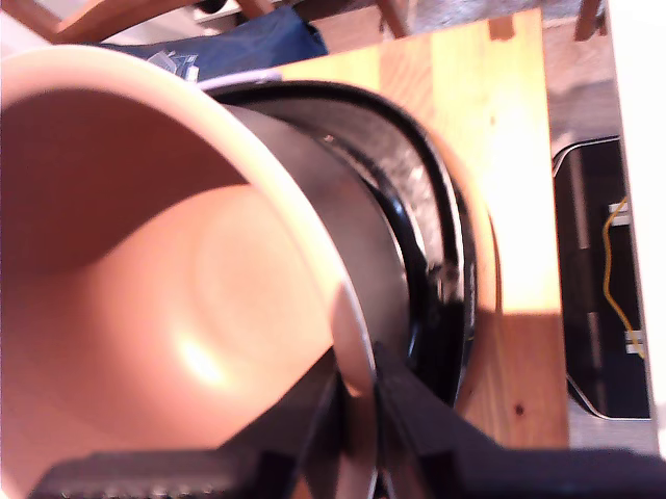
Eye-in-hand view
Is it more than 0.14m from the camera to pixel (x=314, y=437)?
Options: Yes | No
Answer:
No
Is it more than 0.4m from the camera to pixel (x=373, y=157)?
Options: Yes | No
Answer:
No
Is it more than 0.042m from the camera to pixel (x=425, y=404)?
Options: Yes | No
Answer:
Yes
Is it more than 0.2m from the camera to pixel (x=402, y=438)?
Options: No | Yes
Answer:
No
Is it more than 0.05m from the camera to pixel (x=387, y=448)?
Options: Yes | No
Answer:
Yes
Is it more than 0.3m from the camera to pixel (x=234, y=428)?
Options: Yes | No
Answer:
No
